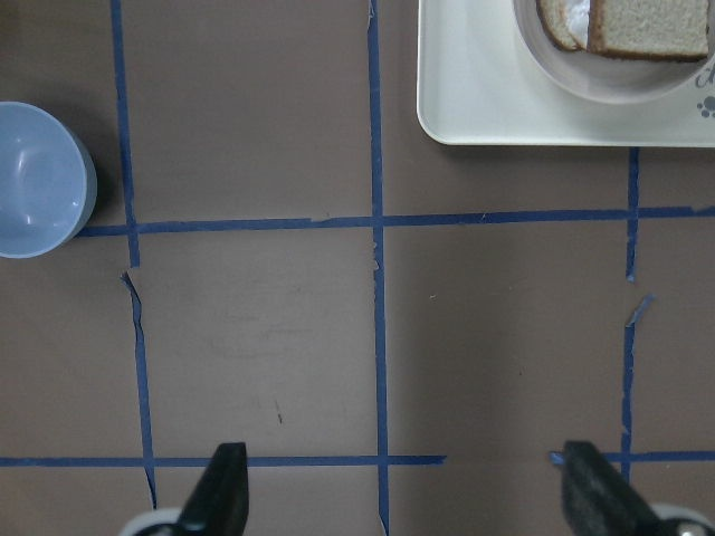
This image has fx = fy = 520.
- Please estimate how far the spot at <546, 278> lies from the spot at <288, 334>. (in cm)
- roughly 25.5 cm
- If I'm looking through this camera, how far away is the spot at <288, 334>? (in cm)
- roughly 51.2 cm
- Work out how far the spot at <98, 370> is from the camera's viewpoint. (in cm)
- roughly 52.3 cm
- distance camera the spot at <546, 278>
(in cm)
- roughly 49.4 cm
